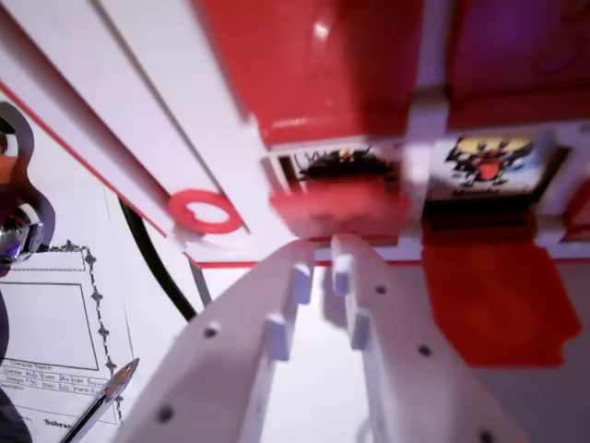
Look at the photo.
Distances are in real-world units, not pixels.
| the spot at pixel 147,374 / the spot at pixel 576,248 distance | 15.8 cm |
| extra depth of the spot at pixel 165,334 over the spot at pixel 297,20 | 8.9 cm |
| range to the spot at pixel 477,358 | 6.3 cm |
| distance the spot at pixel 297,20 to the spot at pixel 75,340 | 16.4 cm |
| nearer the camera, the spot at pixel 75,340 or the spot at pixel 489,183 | the spot at pixel 489,183 |
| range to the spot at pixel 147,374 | 13.7 cm |
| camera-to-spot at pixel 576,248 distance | 7.9 cm |
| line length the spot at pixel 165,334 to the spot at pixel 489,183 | 12.7 cm |
